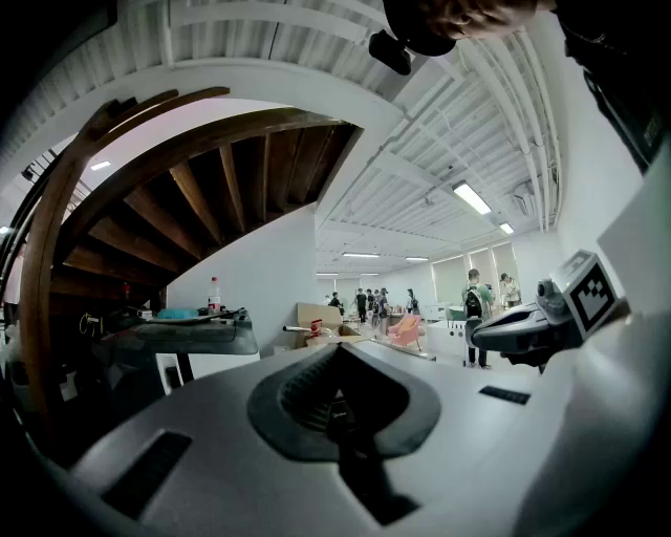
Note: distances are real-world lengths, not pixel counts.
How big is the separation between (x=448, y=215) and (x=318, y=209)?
9.020 feet

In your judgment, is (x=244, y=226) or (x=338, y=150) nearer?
(x=338, y=150)

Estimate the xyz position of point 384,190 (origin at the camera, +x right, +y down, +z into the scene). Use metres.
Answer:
(0.702, -1.135, 2.112)

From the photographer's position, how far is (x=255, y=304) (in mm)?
1608

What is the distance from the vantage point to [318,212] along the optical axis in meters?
2.196

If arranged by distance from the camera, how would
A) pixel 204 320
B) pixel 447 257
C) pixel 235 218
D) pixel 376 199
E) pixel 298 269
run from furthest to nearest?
pixel 447 257, pixel 376 199, pixel 298 269, pixel 235 218, pixel 204 320

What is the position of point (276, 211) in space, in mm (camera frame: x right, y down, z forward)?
(-746, -697, 1811)

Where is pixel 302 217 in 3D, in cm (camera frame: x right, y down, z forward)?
(-46.3, -68.1, 205.3)

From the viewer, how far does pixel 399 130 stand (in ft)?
3.124

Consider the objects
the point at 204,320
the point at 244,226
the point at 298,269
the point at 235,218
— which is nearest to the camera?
the point at 204,320

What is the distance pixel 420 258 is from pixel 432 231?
2.073 m

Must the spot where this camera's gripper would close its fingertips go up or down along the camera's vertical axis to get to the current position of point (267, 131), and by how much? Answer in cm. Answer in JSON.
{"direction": "up", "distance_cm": 78.4}

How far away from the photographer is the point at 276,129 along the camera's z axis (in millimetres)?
666

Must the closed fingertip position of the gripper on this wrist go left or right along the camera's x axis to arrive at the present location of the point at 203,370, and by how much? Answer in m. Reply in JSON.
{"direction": "left", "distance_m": 0.438}

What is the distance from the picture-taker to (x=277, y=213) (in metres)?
1.814

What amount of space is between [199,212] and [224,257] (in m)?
0.746

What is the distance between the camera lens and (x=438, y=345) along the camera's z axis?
2.962 m

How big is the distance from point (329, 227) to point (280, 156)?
1.985 meters

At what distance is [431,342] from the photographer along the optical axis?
10.387 feet

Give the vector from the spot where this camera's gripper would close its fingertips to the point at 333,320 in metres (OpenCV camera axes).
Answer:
(-0.039, 0.605, 1.772)

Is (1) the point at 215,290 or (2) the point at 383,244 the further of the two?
(2) the point at 383,244

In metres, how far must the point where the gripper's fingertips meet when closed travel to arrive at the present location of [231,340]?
0.584

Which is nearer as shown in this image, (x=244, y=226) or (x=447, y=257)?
(x=244, y=226)

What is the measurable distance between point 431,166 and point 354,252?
11.572 feet

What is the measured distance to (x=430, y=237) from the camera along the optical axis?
4096 mm

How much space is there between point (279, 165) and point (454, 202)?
8.092 feet

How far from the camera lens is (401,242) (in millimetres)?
4331
